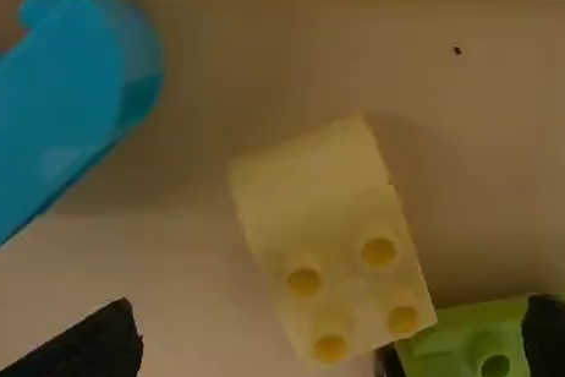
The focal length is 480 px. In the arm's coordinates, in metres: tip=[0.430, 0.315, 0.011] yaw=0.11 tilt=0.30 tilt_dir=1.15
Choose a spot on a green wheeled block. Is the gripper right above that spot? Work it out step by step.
Green wheeled block: pixel (486, 372)
Where the gripper would land: (327, 302)
Gap right in the image ≈ 0.038 m
Gap up in the image ≈ -0.022 m
Image right, in the arm's axes = (cos(yaw), sin(yaw)) = (cos(0.11), sin(0.11)) = (0.994, 0.110)
Image up, in the arm's axes = (-sin(yaw), cos(yaw)) = (-0.110, 0.994)
Move = gap right × image right + gap up × image up = 0.038 × (0.994, 0.110) + (-0.022) × (-0.110, 0.994) = (0.040, -0.018) m
Goal = tip + move = (0.430, 0.315) + (0.040, -0.018) = (0.470, 0.297) m
Distance to move = √(0.040² + (-0.018)²) = 0.044 m
Lined up (within 0.02 m)? 0.044 ≥ 0.02, so no
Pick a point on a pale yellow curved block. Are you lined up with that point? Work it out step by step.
Pale yellow curved block: pixel (339, 244)
Where the gripper would land: (327, 302)
Gap right in the image ≈ 0.002 m
Gap up in the image ≈ 0.013 m
Image right, in the arm's axes = (cos(yaw), sin(yaw)) = (cos(0.11), sin(0.11)) = (0.994, 0.110)
Image up, in the arm's axes = (-sin(yaw), cos(yaw)) = (-0.110, 0.994)
Move = gap right × image right + gap up × image up = 0.002 × (0.994, 0.110) + 0.013 × (-0.110, 0.994) = (0.001, 0.013) m
Goal = tip + move = (0.430, 0.315) + (0.001, 0.013) = (0.431, 0.328) m
Distance to move = √(0.001² + 0.013²) = 0.013 m
Lined up (within 0.02 m)? 0.013 < 0.02, so yes
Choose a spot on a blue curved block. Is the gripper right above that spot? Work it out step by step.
Blue curved block: pixel (40, 123)
Where the gripper would land: (327, 302)
Gap right in the image ≈ -0.048 m
Gap up in the image ≈ 0.041 m
Image right, in the arm's axes = (cos(yaw), sin(yaw)) = (cos(0.11), sin(0.11)) = (0.994, 0.110)
Image up, in the arm's axes = (-sin(yaw), cos(yaw)) = (-0.110, 0.994)
Move = gap right × image right + gap up × image up = -0.048 × (0.994, 0.110) + 0.041 × (-0.110, 0.994) = (-0.052, 0.035) m
Goal = tip + move = (0.430, 0.315) + (-0.052, 0.035) = (0.378, 0.350) m
Distance to move = √((-0.052)² + 0.035²) = 0.063 m
Lined up (within 0.02 m)? 0.063 ≥ 0.02, so no
